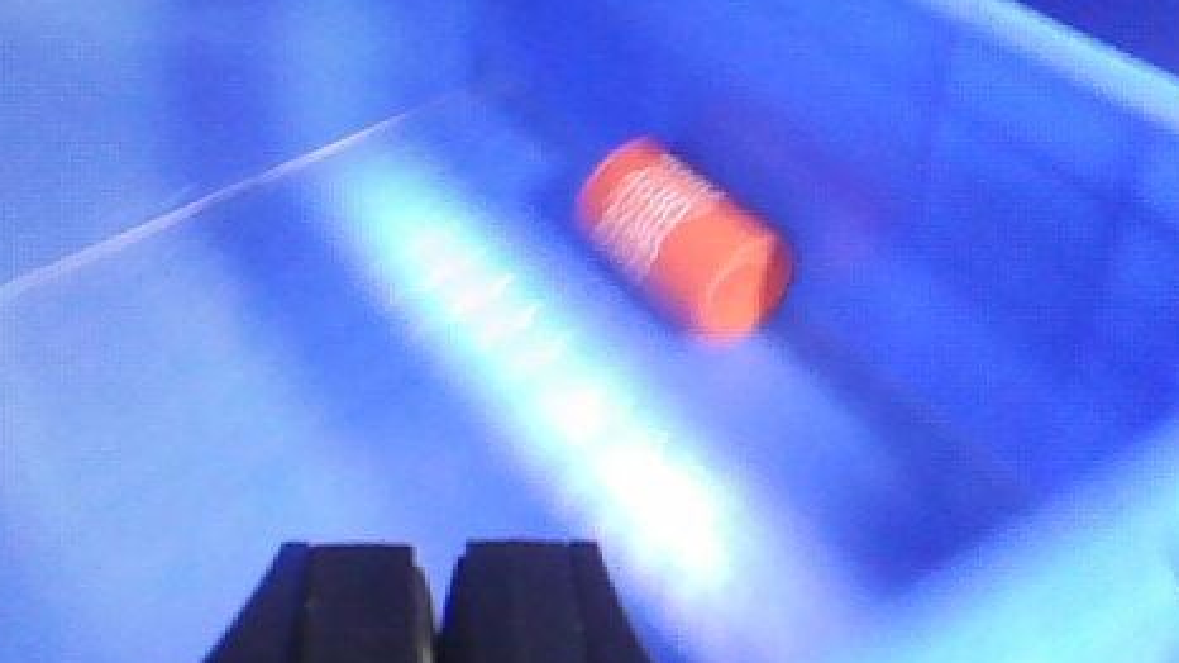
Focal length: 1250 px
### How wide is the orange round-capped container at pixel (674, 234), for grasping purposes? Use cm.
About 4.7 cm.

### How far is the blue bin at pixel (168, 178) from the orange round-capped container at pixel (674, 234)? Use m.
My estimate is 0.213 m.

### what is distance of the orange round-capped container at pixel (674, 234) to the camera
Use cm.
About 46.2 cm from the camera.

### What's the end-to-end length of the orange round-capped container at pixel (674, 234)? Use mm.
Approximately 87 mm.

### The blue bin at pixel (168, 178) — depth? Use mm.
I'd estimate 530 mm.

